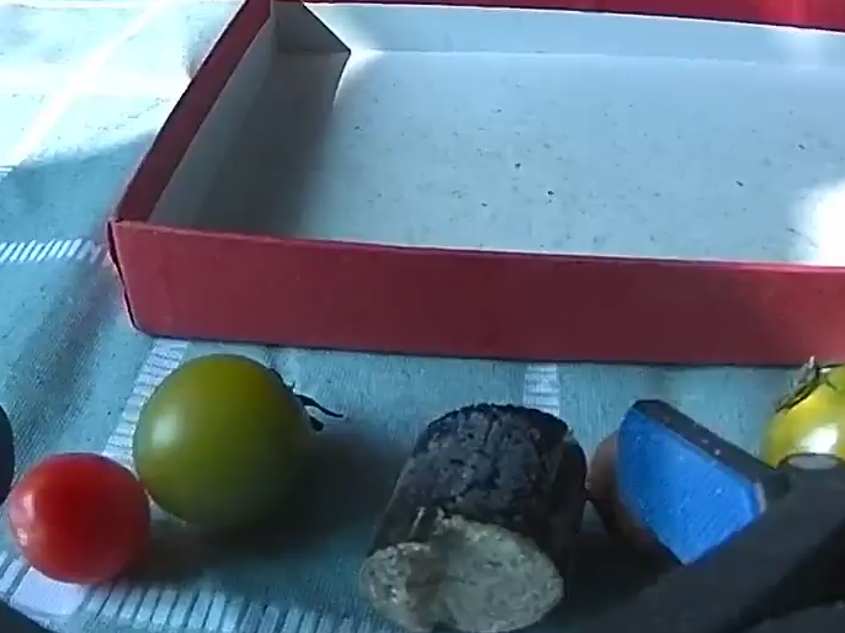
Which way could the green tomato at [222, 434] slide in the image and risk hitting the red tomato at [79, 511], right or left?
left

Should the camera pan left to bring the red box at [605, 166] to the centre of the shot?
no

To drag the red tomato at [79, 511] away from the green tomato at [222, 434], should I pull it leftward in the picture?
yes

